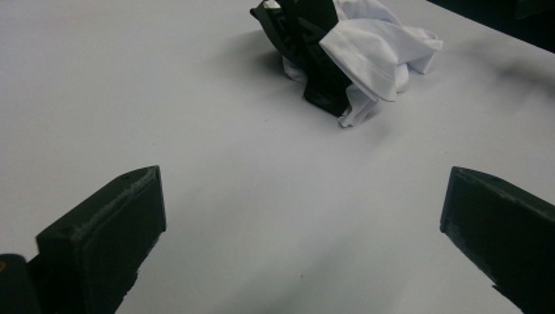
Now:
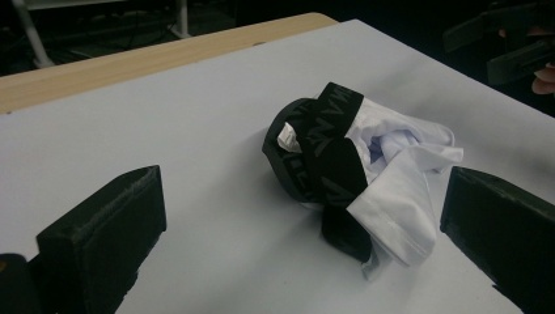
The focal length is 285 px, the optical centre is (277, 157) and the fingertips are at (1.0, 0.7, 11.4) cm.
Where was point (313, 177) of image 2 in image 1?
[291, 19]
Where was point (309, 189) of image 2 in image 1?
[288, 32]
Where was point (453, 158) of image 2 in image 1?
[434, 47]
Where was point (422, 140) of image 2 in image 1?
[401, 25]
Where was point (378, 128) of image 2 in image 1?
[359, 7]
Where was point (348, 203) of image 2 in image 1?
[321, 38]
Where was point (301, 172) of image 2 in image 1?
[281, 16]
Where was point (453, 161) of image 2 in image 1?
[434, 49]
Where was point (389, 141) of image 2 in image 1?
[368, 19]
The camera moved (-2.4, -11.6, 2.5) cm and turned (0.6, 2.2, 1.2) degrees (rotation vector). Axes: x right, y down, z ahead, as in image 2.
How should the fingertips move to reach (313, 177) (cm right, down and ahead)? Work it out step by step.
Match in image 1: (291, 19)
Lens distortion: small
With the camera's turn undone = (291, 19) rotated by (-0.6, -2.2, -1.2) degrees = (277, 23)
Shift in y = 23 - 177 = -154 px
Pixels from centre = 23 - 157 = -134 px
Depth = (focal length * move down - pixels from centre * move ahead) / shift = (285 * (-11.6) - (-134) * 2.5) / (-154) = (-3306 - (-335)) / (-154) = -2971 / (-154) = 19.3 cm
Right of the camera = (x - centre x) * depth / focal length = (313 - 277) * 19.3 / 285 = 2.4 cm
Down from the camera = (y - centre y) * depth / focal length = (177 - 157) * 19.3 / 285 = 1.4 cm
Offset = (right, down, depth) - fingertips = (2.4, 1.4, 19.3) - (1.0, 0.7, 11.4) = (1.4, 0.7, 7.9) cm
Would the fingertips close on that exact spot? no
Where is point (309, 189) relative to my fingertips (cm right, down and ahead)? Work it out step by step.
Match in image 1: (288, 32)
Lens distortion: small
With the camera's turn undone = (288, 32) rotated by (-0.6, -2.2, -1.2) degrees = (274, 36)
Shift in y = 36 - 189 = -153 px
Pixels from centre = 36 - 157 = -121 px
Depth = (focal length * move down - pixels from centre * move ahead) / shift = (285 * (-11.6) - (-121) * 2.5) / (-153) = (-3306 - (-302.5)) / (-153) = -3003.5 / (-153) = 19.6 cm
Right of the camera = (x - centre x) * depth / focal length = (309 - 277) * 19.6 / 285 = 2.2 cm
Down from the camera = (y - centre y) * depth / focal length = (189 - 157) * 19.6 / 285 = 2.2 cm
Offset = (right, down, depth) - fingertips = (2.2, 2.2, 19.6) - (1.0, 0.7, 11.4) = (1.2, 1.5, 8.2) cm
Would the fingertips close on that exact spot? no
